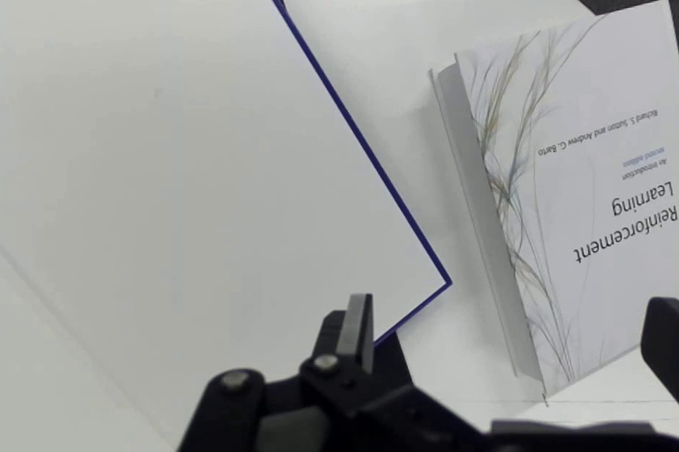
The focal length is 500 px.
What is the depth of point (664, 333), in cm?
14.5
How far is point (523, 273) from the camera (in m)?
0.331
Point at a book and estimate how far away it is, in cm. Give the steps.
Pixel: (563, 101)
Opposite edges: (546, 28), (634, 347)
Span in pixels = √((634 − 546)² + (347 − 28)²) = 331 px
True span ≈ 23.7 cm
Distance from the camera = focal length × true span ÷ span in pixels = 500 × 23.7 ÷ 331 = 35.8 cm
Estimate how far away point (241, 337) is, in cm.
28.9
